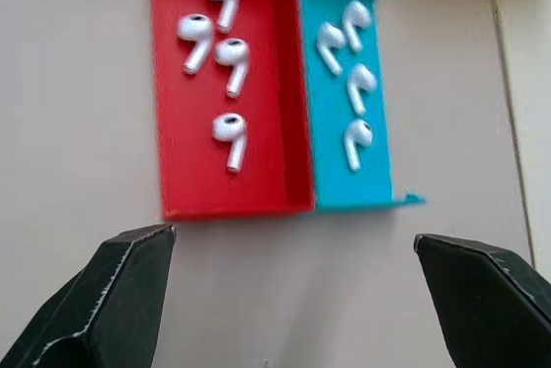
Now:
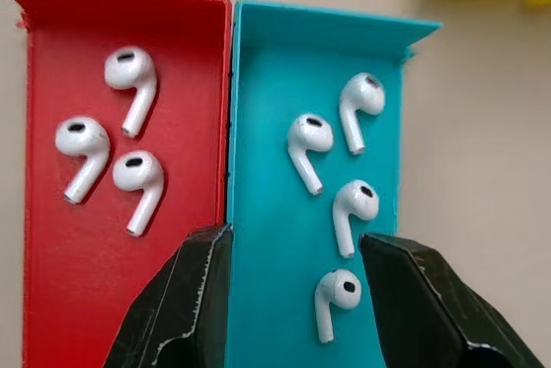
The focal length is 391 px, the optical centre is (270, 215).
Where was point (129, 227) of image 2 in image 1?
[231, 88]
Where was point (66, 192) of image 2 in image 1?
[187, 64]
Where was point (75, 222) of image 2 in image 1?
[192, 86]
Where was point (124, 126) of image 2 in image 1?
[221, 22]
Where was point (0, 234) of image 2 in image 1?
[140, 94]
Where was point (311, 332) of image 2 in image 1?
[345, 164]
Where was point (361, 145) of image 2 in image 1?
[359, 46]
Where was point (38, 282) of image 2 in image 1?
[169, 127]
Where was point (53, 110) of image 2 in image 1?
[170, 12]
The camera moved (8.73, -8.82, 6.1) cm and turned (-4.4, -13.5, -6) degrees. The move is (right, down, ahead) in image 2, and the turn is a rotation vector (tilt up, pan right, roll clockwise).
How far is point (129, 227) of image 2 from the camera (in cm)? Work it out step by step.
Same point in image 1: (231, 88)
Lens distortion: small
With the camera's turn undone = (231, 88) rotated by (4.4, 13.5, 6) degrees = (339, 54)
Parallax in x = 339 - 129 = 210 px
Pixels from centre = 339 - 270 = 69 px
Depth = (focal length × move right - pixels from centre × move ahead) / parallax = (391 × 8.73 - 69 × 6.1) / 210 = (3413.43 - 420.9) / 210 = 2992.53 / 210 = 14.3 cm
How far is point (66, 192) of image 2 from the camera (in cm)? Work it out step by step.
Same point in image 1: (187, 64)
Lens distortion: small
With the camera's turn undone = (187, 64) rotated by (4.4, 13.5, 6) degrees = (297, 28)
Parallax in x = 297 - 66 = 231 px
Pixels from centre = 297 - 270 = 27 px
Depth = (focal length × move right - pixels from centre × move ahead) / parallax = (391 × 8.73 - 27 × 6.1) / 231 = (3413.43 - 164.7) / 231 = 3248.73 / 231 = 14.1 cm
